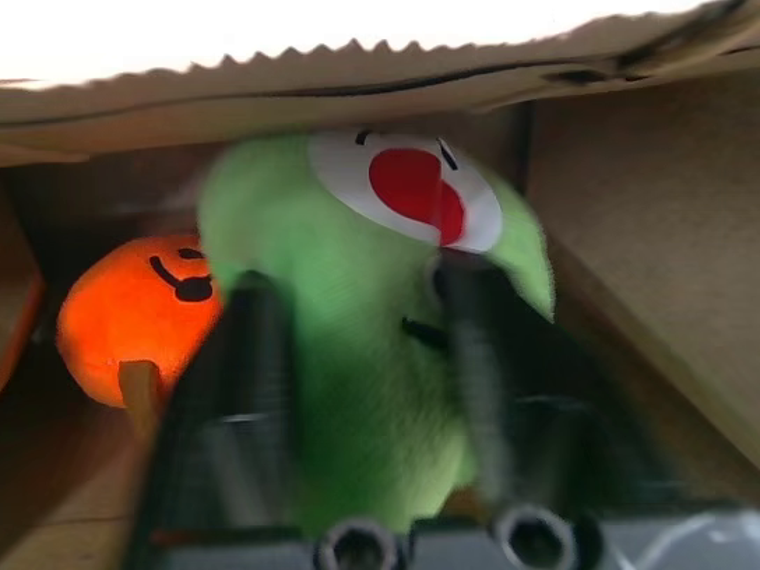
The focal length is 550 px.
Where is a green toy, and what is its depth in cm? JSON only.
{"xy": [342, 214], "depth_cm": 10.2}
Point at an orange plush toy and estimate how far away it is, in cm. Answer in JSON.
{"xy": [137, 315], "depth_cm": 15.8}
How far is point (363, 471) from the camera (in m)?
0.08
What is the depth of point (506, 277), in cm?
8.9
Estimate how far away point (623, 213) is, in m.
0.17
